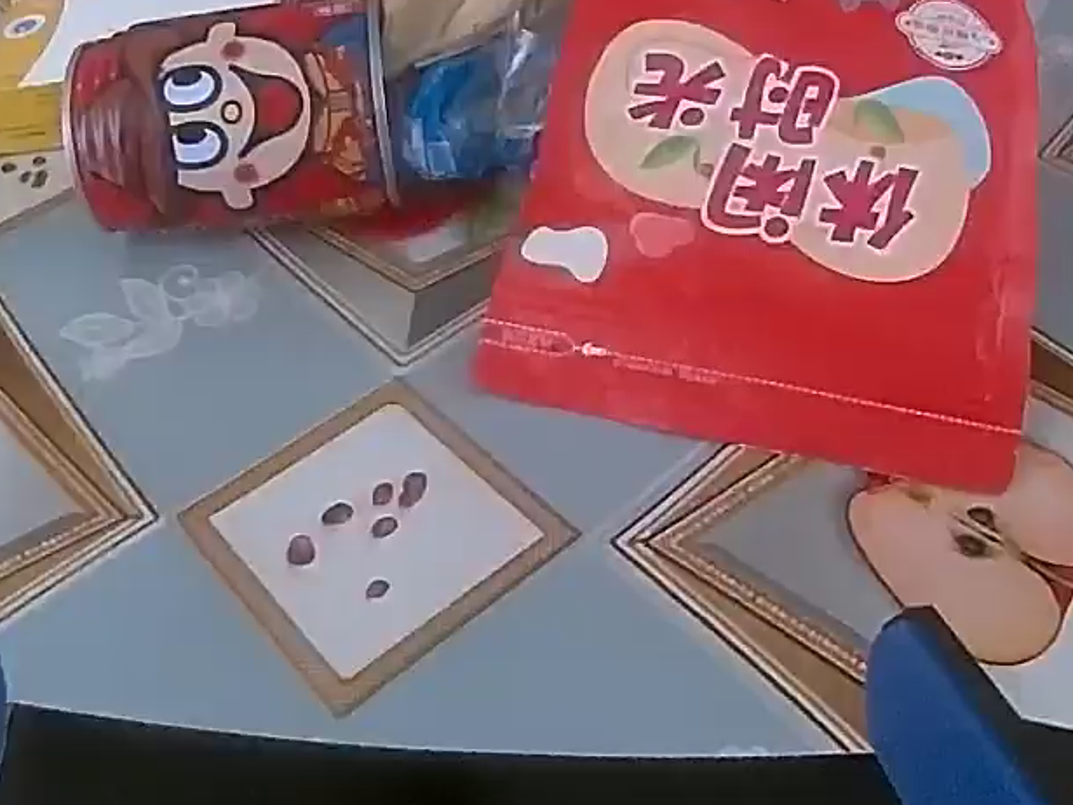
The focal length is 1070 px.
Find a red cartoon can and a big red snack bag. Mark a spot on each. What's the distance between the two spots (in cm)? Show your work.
Red cartoon can: pixel (227, 115), depth: about 28.0 cm
Big red snack bag: pixel (779, 218), depth: about 26.1 cm
Offset across the image: about 14.6 cm
Depth offset = 28.0 - 26.1 = 1.9 cm
Total distance = sqrt(offset across the image^2 + depth offset^2) = sqrt(14.6^2 + 1.9^2) = 14.7 cm
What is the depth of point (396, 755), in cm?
21.0
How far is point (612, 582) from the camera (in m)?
0.229
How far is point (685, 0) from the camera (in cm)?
28.5
